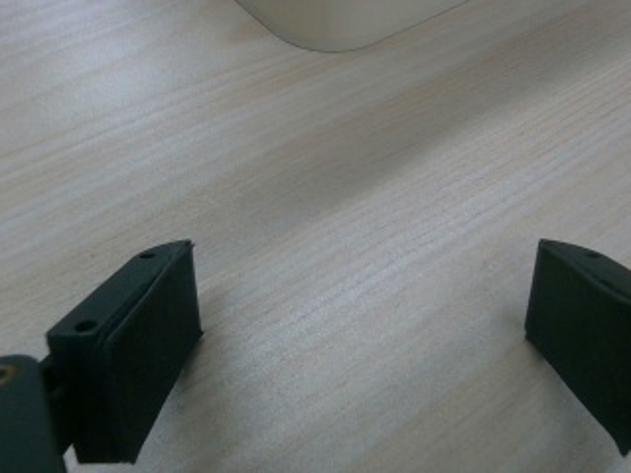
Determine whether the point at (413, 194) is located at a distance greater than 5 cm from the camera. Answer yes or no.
Yes.
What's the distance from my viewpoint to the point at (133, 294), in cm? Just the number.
6.9
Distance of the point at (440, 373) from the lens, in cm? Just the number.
10.1
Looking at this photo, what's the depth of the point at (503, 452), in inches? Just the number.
3.7
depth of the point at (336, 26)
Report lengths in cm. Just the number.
14.9
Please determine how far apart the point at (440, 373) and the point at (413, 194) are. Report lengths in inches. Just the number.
2.0
